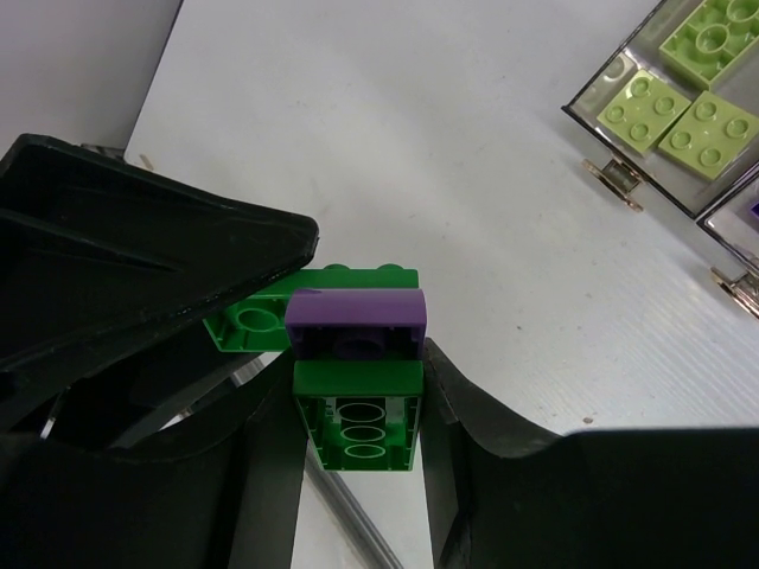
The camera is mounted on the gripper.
(1) Scanning the image from right to left, is the purple lego seen at <364, 325> passed before the green lego seen at <715, 129>?
A) no
B) yes
Solution: A
(2) Does a tool sliding straight from the purple lego seen at <364, 325> to the green lego seen at <715, 129> move toward the image's left edge?
A) no
B) yes
Solution: A
(3) To touch the green brick seen at <359, 408>, would the camera have to travel farther than the green lego seen at <715, 129> is from it?
A) no
B) yes
Solution: A
(4) In pixel coordinates where y counts downward from the top row, which of the green brick seen at <359, 408> or the green lego seen at <715, 129> has the larger y value?
A) the green lego
B) the green brick
Solution: B
(5) Suppose a haze effect is added that grows stronger toward the top of the picture; which of the green brick seen at <359, 408> or the green lego seen at <715, 129> looks hazier?
A) the green lego
B) the green brick
Solution: A
